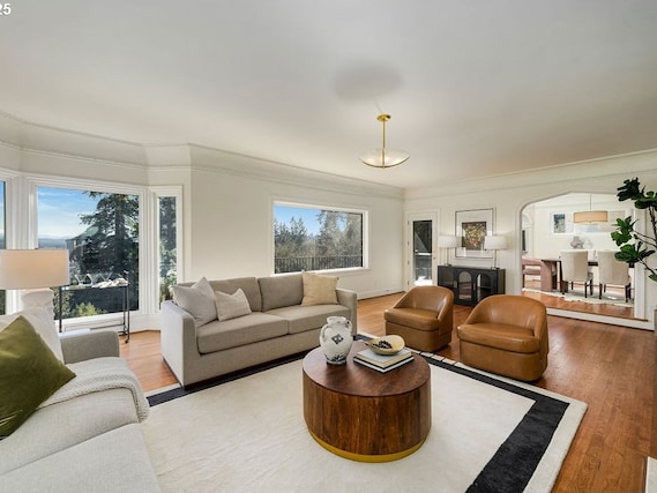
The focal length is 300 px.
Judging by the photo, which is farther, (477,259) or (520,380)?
(477,259)

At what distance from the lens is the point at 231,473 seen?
5.72 feet

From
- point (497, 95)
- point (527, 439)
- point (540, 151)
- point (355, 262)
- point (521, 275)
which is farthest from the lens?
point (355, 262)

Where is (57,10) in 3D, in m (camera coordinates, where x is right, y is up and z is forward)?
(-1.58, 1.37, 1.76)

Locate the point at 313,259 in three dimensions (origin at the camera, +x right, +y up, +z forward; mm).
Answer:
(-310, -258, 6217)

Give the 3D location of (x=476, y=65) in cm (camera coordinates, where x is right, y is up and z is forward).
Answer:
(112, 137, 230)

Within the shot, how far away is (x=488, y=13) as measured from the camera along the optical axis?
177 cm

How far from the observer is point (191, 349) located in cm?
273

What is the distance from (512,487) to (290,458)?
1249 mm

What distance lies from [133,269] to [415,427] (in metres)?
4.34

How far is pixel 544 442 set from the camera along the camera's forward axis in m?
2.02

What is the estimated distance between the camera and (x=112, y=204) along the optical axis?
4333 mm

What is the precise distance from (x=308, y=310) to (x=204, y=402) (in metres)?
1.56

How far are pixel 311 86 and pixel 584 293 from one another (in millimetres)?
7684

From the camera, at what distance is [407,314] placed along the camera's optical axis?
12.3 ft

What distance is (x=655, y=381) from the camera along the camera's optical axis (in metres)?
2.92

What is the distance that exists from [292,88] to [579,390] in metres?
3.70

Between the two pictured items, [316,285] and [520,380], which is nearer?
[520,380]

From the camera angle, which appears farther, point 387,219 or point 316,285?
point 387,219

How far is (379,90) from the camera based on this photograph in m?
2.68

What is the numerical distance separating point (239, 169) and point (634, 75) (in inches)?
179

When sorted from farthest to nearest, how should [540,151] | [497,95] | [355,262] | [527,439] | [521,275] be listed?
[355,262], [521,275], [540,151], [497,95], [527,439]

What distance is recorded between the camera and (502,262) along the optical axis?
19.9 feet
